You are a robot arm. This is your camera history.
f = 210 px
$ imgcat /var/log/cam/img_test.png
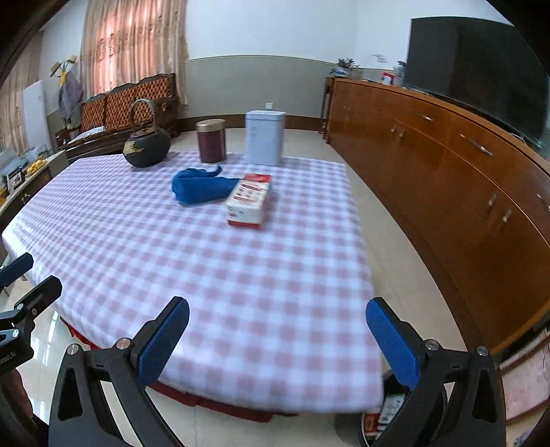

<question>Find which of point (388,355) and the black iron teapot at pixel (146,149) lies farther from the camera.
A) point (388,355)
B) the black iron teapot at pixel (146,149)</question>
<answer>B) the black iron teapot at pixel (146,149)</answer>
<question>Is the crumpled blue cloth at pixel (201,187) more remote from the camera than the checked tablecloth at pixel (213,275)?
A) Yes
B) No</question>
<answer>A) Yes</answer>
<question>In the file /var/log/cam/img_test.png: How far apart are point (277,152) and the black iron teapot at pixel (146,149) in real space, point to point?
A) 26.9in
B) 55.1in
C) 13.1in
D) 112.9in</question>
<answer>C) 13.1in</answer>
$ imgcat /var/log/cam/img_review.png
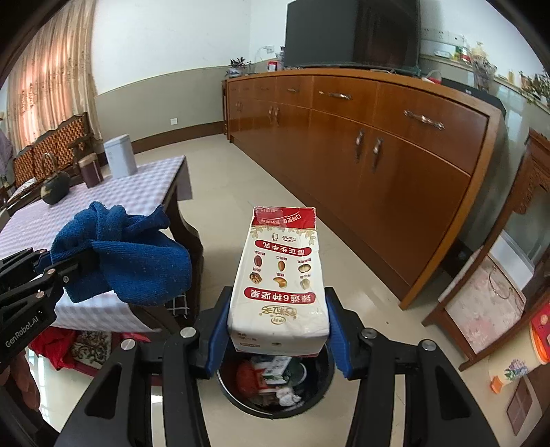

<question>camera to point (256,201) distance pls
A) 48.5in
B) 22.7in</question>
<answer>A) 48.5in</answer>
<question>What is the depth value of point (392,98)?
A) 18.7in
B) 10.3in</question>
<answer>A) 18.7in</answer>
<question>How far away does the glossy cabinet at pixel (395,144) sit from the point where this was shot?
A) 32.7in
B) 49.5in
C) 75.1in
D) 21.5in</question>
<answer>D) 21.5in</answer>
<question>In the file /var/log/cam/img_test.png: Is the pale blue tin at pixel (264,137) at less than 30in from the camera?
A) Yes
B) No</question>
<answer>A) Yes</answer>
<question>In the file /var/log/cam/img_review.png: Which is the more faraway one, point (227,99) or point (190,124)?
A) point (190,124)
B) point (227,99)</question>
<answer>A) point (190,124)</answer>
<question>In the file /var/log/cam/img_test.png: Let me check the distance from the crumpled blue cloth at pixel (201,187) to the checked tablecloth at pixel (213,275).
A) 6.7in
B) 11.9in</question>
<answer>A) 6.7in</answer>
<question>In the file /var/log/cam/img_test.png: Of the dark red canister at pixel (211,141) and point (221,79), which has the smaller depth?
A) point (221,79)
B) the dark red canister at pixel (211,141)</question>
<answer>B) the dark red canister at pixel (211,141)</answer>
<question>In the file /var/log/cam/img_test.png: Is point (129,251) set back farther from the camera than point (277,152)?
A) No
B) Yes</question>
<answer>A) No</answer>
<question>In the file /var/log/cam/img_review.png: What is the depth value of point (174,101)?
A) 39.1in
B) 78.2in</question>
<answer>B) 78.2in</answer>
